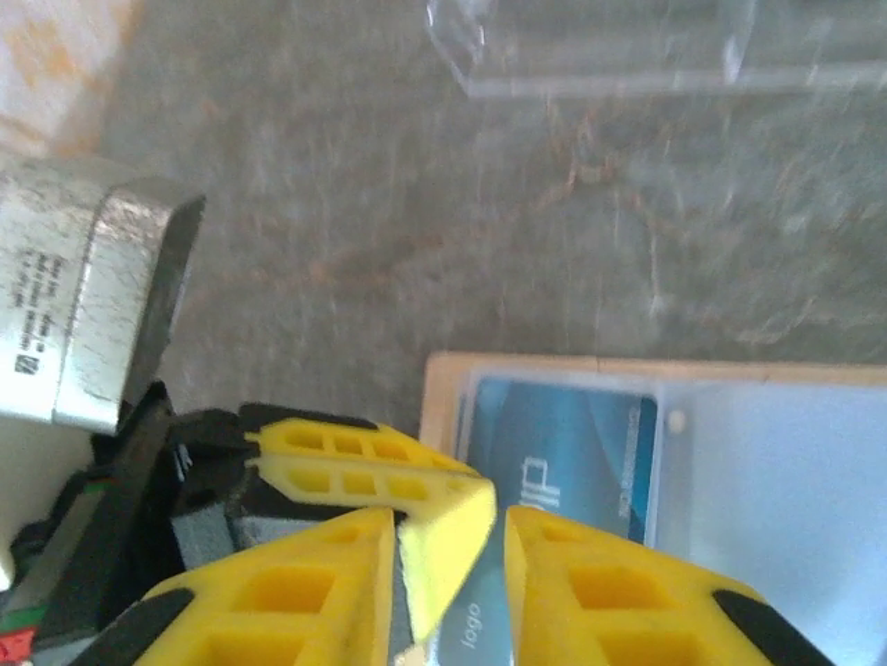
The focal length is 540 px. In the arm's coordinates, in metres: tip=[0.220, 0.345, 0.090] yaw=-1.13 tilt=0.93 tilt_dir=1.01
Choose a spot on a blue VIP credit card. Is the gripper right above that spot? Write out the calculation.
Blue VIP credit card: at (561, 450)
Where the gripper would land: (590, 517)
Error right in the image ≈ -0.006 m
Error up in the image ≈ 0.017 m
Image right, in the arm's axes = (cos(yaw), sin(yaw)) = (cos(-1.13), sin(-1.13)) = (0.427, -0.904)
Image up, in the arm's axes = (-sin(yaw), cos(yaw)) = (0.904, 0.427)
Move = error right · image right + error up · image up = -0.006 · (0.427, -0.904) + 0.017 · (0.904, 0.427) = (0.013, 0.013) m
Goal = tip + move = (0.220, 0.345) + (0.013, 0.013) = (0.233, 0.358) m
Length of the move = √(0.013² + 0.013²) = 0.018 m
Lined up (within 0.02 m)? 0.018 < 0.02, so yes
